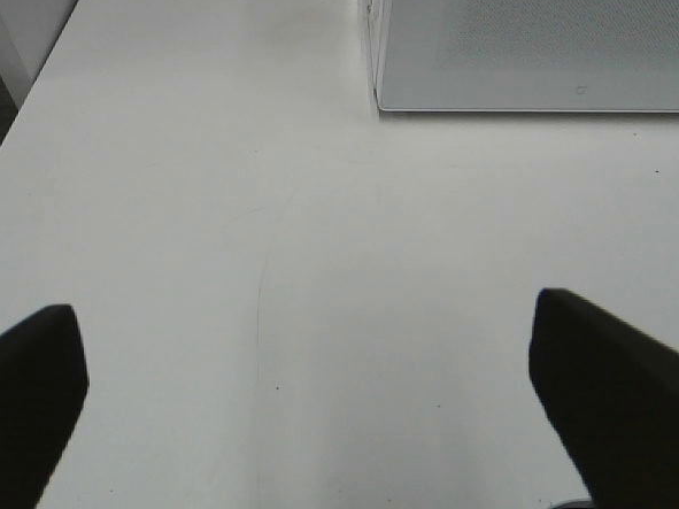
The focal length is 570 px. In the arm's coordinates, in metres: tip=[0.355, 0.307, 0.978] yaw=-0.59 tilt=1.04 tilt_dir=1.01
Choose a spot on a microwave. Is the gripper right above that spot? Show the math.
Microwave: pixel (530, 32)
Going straight down, the gripper lands: below the image
Offset right in the image ≈ 0.172 m
Offset up in the image ≈ 0.343 m
Image right, in the arm's axes = (cos(yaw), sin(yaw)) = (cos(-0.59), sin(-0.59)) = (0.831, -0.556)
Image up, in the arm's axes = (-sin(yaw), cos(yaw)) = (0.556, 0.831)
Move = offset right × image right + offset up × image up = 0.172 × (0.831, -0.556) + 0.343 × (0.556, 0.831) = (0.334, 0.189) m
New position = tip + move = (0.355, 0.307) + (0.334, 0.189) = (0.689, 0.496) m
Distance to move = √(0.334² + 0.189²) = 0.384 m
Lined up (within 0.02 m)? 0.384 ≥ 0.02, so no
